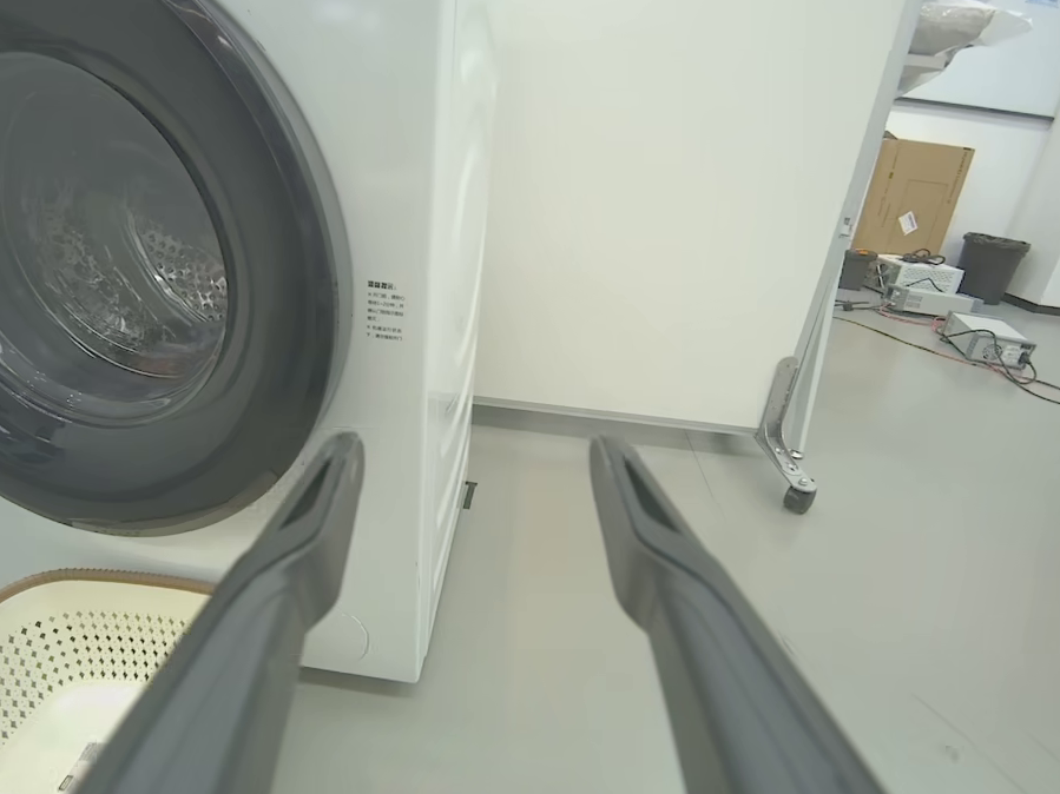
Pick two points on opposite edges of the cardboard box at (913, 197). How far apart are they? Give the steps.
Actual size ≈ 43.9 cm
Opposite edges: (896, 254), (930, 143)
Apparent size = √((930 - 896)² + (254 - 143)²) = 116 px
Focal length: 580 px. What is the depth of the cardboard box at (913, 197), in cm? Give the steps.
Distance from the camera = focal length · actual size / apparent size = 580 · 43.9 / 116 = 219.5 cm
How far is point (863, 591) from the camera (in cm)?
78.4
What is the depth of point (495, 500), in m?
0.925
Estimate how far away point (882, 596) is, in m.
0.778
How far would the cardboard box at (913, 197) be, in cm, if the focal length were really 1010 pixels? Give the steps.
Distance from the camera = focal length · actual size / apparent size = 1010 · 43.9 / 116 = 382.2 cm
